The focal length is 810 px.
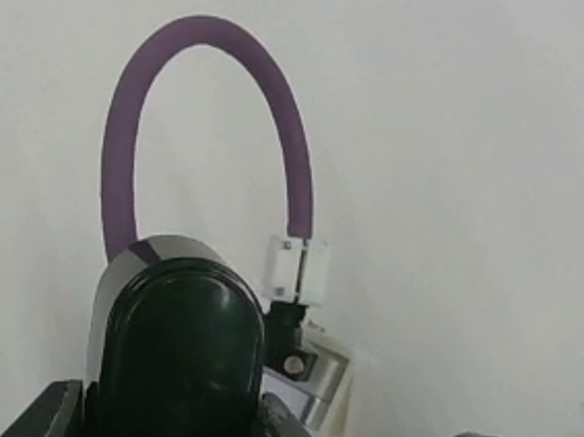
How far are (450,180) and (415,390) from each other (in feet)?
0.374

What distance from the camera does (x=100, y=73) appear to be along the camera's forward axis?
0.403m

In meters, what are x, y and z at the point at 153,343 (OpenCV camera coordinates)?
(-0.021, 0.019, 0.119)

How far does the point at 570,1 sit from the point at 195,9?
221 mm

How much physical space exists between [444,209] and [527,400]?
0.330 feet

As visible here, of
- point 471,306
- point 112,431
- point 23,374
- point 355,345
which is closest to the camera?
point 112,431

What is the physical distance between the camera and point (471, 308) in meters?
0.401

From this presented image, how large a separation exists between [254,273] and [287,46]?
0.431 feet

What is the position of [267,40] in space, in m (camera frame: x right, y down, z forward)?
(-0.014, -0.093, 0.438)

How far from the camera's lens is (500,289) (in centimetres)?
41.0

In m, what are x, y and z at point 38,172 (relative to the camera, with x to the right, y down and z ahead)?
(-0.119, -0.022, 0.369)

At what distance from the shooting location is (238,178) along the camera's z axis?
39.7 cm

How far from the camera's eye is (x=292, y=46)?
17.31 inches

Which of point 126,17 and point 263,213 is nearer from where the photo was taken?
point 263,213

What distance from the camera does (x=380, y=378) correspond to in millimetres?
372

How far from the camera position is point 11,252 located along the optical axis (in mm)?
348

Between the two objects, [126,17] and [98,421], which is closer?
[98,421]

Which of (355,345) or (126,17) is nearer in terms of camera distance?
(355,345)

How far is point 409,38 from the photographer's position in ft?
1.520

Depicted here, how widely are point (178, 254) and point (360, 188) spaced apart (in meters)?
0.291

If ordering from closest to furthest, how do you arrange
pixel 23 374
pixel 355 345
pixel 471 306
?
1. pixel 23 374
2. pixel 355 345
3. pixel 471 306

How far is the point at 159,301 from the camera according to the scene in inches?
4.68

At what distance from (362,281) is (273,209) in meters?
0.054
